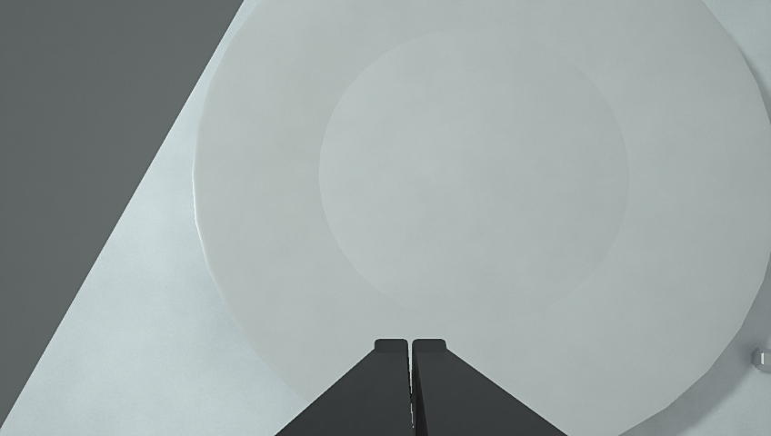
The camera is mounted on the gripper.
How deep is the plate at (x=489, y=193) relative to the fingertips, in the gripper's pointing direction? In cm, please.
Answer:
roughly 13.9 cm
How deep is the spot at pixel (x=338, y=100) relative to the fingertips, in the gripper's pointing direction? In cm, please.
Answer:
roughly 16.9 cm
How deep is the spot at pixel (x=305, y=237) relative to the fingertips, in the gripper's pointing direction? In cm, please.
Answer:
roughly 12.8 cm
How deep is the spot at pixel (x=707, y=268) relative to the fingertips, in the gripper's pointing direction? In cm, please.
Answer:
roughly 10.3 cm
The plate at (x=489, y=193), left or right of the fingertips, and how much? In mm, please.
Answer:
right by 44 mm
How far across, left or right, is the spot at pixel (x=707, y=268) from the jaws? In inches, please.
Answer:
right by 5.3 in
